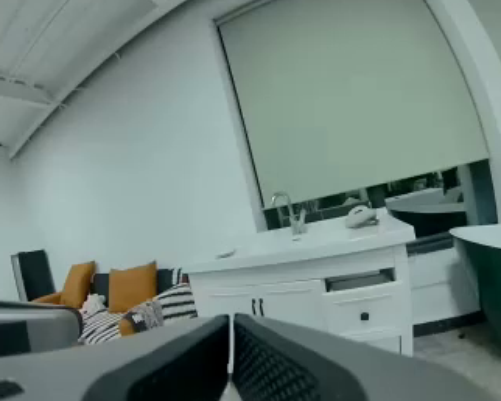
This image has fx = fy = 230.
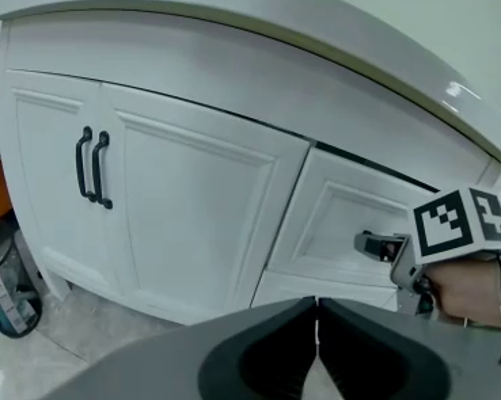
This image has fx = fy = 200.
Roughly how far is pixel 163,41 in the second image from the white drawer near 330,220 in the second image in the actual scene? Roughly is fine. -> 30 centimeters
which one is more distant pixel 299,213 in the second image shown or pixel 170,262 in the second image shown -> pixel 170,262 in the second image shown
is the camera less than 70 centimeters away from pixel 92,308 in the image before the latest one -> no
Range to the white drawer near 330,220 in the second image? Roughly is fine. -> 28 centimeters
